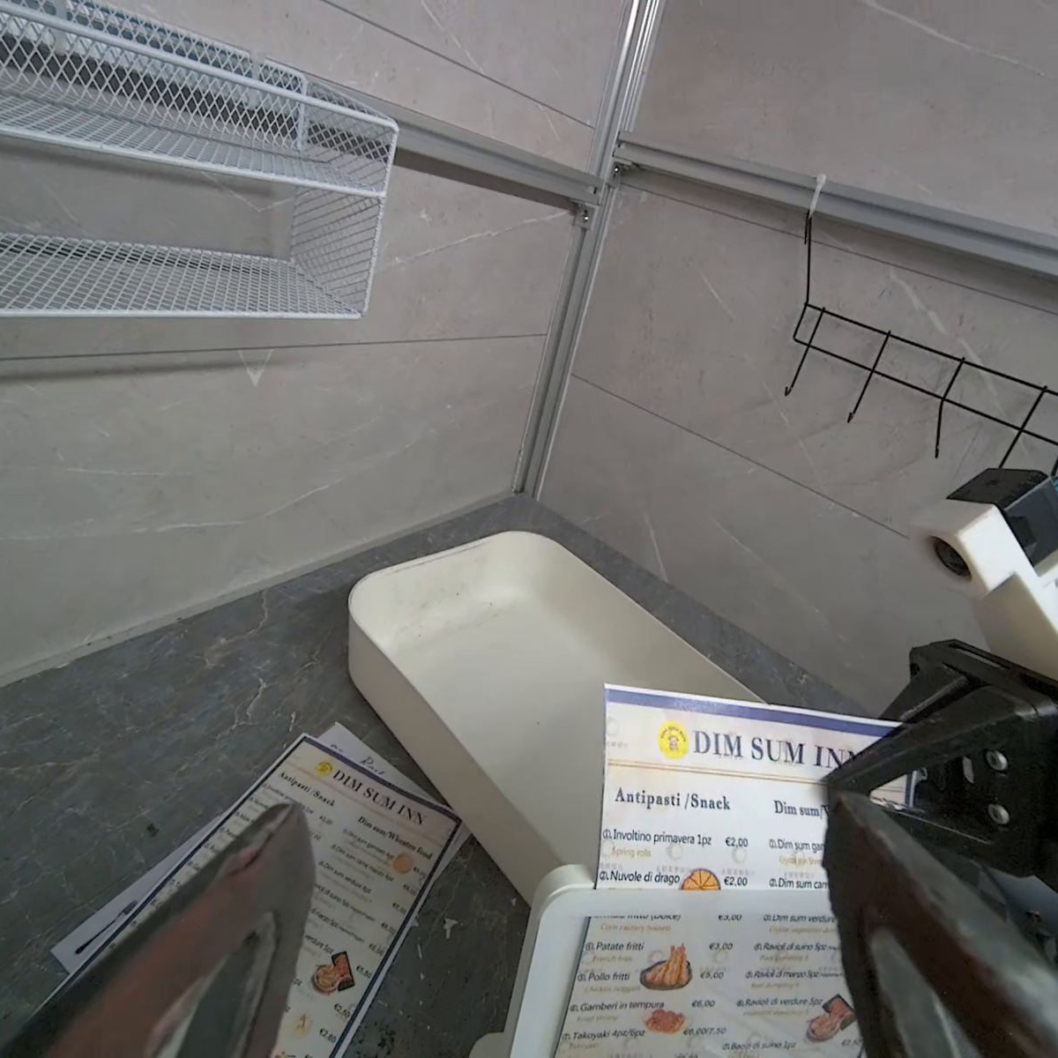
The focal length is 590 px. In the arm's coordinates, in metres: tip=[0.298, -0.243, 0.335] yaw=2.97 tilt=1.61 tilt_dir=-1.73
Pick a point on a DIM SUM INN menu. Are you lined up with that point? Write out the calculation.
DIM SUM INN menu: pixel (705, 982)
Going straight down, the gripper lands: below the image
Offset right in the image ~ 0.087 m
Offset up in the image ~ 0.069 m
Image right, in the arm's axes = (cos(yaw), sin(yaw)) = (cos(2.97), sin(2.97)) = (-0.985, 0.171)
Image up, in the arm's axes = (-sin(yaw), cos(yaw)) = (-0.171, -0.985)
Move = offset right * image right + offset up * image up = 0.087 * (-0.985, 0.171) + 0.069 * (-0.171, -0.985) = (-0.097, -0.053) m
New position = tip + move = (0.298, -0.243) + (-0.097, -0.053) = (0.201, -0.296) m
Length of the move = sqrt((-0.097)**2 + (-0.053)**2) = 0.111 m
Lined up (within 0.02 m)? 0.111 >= 0.02, so no
